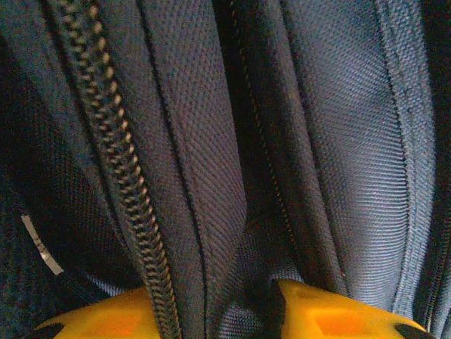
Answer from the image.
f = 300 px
- If the robot picked up the large dark navy fabric backpack seen at x=200, y=151, which horizontal direction would it need to carry it to reach the dark zipper seen at x=81, y=32?
- left
- Say whether the dark zipper seen at x=81, y=32 appears up or down from the large dark navy fabric backpack seen at x=200, y=151 in the image.
- up
